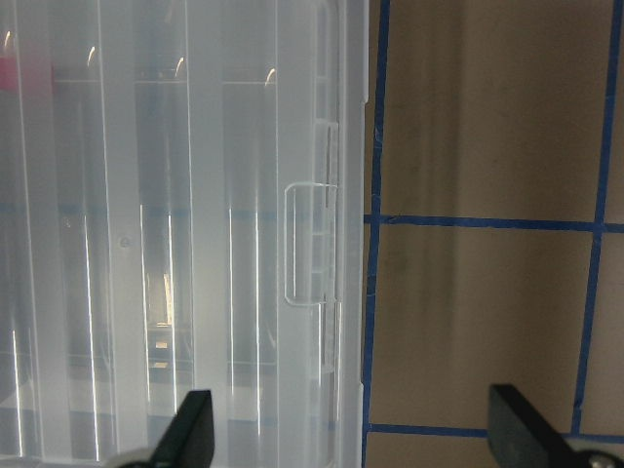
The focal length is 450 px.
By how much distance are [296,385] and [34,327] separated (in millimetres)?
258

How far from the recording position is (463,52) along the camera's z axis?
0.46 meters

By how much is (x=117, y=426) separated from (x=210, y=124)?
30.3cm

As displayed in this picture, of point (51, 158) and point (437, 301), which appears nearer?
point (51, 158)

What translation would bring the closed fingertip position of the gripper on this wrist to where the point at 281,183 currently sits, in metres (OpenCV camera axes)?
(-0.040, -0.101, 0.235)

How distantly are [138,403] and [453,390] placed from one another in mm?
331

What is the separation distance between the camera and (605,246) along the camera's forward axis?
1.564 feet

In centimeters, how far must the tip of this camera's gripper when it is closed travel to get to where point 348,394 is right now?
20.8

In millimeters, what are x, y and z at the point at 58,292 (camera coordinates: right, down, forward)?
(-243, 56, 431)

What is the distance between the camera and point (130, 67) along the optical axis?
40.7cm

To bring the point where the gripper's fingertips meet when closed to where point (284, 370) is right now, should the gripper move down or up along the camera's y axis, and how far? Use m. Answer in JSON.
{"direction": "down", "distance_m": 0.063}

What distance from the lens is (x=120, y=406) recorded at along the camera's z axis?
1.439ft

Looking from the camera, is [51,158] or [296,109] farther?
[51,158]

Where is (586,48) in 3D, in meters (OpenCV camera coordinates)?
(0.275, -0.188, 0.456)

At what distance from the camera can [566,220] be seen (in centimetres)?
47.6

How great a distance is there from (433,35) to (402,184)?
0.505 ft

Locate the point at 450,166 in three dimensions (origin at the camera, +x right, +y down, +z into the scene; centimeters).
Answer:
(14.3, -7.1, 47.5)

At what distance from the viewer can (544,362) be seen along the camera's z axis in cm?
49.4

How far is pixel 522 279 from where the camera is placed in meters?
0.48

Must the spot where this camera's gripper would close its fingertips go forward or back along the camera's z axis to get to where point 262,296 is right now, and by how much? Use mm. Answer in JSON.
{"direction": "forward", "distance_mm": 261}

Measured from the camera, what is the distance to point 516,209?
18.79 inches

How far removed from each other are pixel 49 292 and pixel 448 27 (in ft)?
1.54

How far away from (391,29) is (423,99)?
0.256 feet

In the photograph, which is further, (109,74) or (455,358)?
(455,358)

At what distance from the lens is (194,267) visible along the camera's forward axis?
1.394 ft

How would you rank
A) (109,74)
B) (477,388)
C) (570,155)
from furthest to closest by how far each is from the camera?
1. (477,388)
2. (570,155)
3. (109,74)

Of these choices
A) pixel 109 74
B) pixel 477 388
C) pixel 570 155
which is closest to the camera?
pixel 109 74
